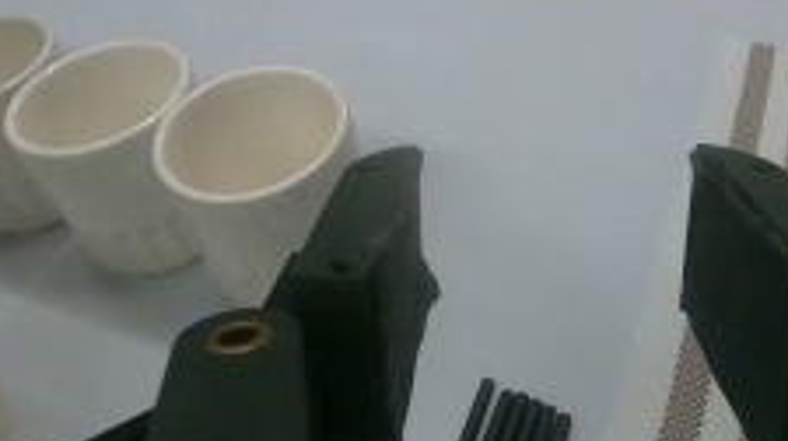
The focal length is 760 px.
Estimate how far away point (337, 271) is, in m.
0.075
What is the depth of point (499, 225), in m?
0.293
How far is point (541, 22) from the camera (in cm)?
38.7
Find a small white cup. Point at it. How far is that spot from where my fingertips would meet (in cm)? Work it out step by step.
Where the fingertips would meet: pixel (546, 200), depth ≈ 11.2 cm
Small white cup: pixel (253, 152), depth ≈ 27.4 cm
Forward = object depth − fingertip depth = 27.4 − 11.2 = 16.2 cm
Right of the fingertips ≈ -9.2 cm
Down from the fingertips ≈ -0.8 cm
Straight-line distance = √(forward² + right² + down²) = √(16.2² + (-9.2)² + (-0.8)²) = 18.6 cm
